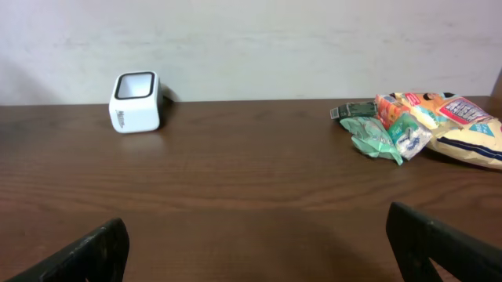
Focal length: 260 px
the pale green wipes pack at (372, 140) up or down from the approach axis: down
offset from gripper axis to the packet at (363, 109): right 20.4 centimeters and down 6.9 centimeters
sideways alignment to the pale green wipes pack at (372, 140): right 18.9 centimeters
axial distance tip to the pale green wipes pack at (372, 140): 28.6 centimeters
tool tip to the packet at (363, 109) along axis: 36.9 centimeters
